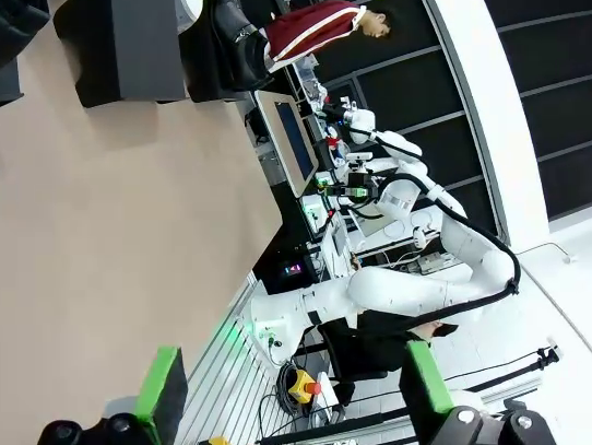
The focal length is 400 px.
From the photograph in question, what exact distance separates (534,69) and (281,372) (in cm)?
435.9

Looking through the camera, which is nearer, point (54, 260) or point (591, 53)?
point (54, 260)

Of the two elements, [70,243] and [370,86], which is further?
[370,86]

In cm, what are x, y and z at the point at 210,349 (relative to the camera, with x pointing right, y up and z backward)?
(-18.8, -27.5, -82.2)

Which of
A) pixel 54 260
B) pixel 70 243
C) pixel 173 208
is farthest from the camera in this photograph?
pixel 173 208

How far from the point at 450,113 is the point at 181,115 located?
4.233 meters

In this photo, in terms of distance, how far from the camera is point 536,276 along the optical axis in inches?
140.56

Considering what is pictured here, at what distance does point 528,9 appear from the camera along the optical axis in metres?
3.479

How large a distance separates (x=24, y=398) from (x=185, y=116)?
24.70 inches

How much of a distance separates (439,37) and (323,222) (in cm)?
317.4

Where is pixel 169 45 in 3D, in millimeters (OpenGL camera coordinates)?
(-209, 297, -594)

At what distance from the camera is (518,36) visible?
3.620 m

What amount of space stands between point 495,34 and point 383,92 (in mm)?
1505

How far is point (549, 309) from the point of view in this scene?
9.830ft

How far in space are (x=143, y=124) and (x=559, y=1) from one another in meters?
4.901

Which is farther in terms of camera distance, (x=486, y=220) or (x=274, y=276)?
(x=486, y=220)

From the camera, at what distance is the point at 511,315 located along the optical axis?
10.649 feet

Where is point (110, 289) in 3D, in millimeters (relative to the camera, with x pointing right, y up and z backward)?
(-214, -75, -419)

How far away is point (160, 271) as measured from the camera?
52.7cm

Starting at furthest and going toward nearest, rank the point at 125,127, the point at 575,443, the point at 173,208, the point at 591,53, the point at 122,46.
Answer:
the point at 591,53
the point at 575,443
the point at 173,208
the point at 125,127
the point at 122,46

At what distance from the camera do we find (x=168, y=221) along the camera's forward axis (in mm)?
593

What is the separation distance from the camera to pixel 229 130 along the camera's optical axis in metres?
1.013

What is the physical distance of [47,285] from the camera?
33.0 cm
